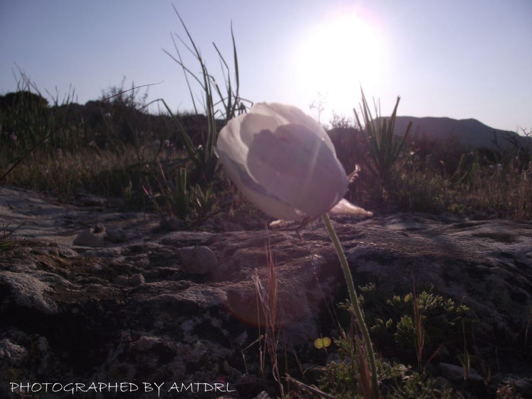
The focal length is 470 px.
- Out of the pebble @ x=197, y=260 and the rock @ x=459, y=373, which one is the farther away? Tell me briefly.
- The pebble is farther.
